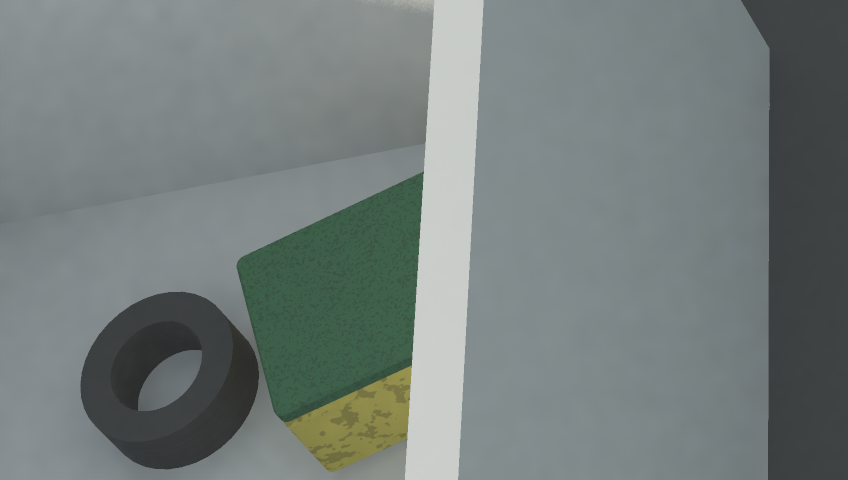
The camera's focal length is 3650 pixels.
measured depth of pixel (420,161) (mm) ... 1167
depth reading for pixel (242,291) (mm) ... 1169
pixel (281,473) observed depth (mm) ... 1126
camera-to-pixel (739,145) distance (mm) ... 1089
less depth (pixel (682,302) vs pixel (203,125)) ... pixel (682,302)
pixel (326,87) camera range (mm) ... 1146
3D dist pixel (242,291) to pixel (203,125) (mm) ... 55
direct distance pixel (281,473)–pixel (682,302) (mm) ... 172
